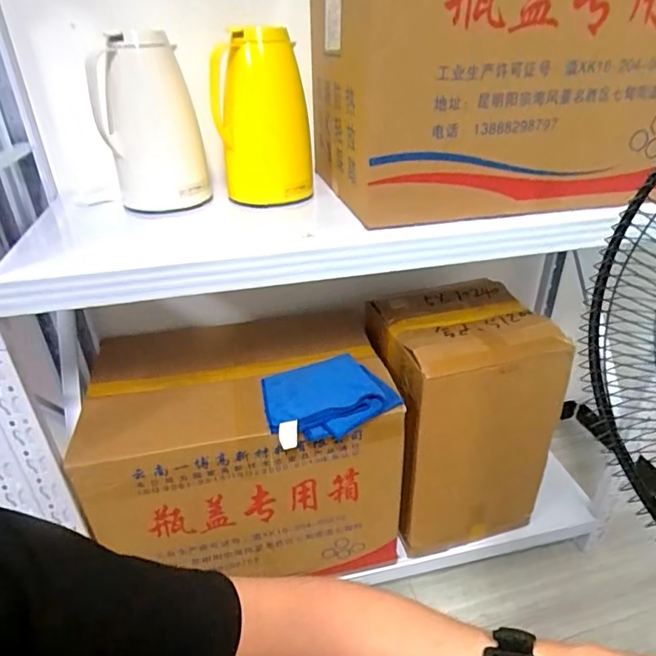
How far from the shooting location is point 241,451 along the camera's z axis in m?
0.851

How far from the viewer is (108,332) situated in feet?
3.876

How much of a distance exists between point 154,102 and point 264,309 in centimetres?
50.4

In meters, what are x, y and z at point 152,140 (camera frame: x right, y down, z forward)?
(-0.324, -0.346, 0.908)

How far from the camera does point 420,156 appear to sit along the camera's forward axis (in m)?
0.691

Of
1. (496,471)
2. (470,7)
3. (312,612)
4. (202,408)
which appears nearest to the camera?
(312,612)

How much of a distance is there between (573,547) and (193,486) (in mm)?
1102

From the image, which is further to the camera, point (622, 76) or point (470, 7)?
point (622, 76)

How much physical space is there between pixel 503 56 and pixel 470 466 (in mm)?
763

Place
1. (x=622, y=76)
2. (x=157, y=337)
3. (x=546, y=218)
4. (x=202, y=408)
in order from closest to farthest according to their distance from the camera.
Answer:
(x=622, y=76), (x=546, y=218), (x=202, y=408), (x=157, y=337)

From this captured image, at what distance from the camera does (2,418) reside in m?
0.735

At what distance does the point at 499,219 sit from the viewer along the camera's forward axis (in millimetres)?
772

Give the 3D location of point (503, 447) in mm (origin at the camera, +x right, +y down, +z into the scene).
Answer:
(363, 247, 1017)

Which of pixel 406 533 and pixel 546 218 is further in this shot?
pixel 406 533

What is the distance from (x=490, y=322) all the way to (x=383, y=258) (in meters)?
0.389

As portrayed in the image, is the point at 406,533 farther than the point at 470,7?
Yes

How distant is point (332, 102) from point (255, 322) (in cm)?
56.9

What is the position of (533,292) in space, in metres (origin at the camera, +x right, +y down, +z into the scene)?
(0.546, -0.095, 1.305)

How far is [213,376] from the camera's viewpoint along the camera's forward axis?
39.83 inches

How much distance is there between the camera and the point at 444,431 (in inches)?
37.96

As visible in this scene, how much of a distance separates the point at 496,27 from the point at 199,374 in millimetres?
778

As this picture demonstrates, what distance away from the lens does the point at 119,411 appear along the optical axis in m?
0.926

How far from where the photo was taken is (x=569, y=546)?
1.372 metres
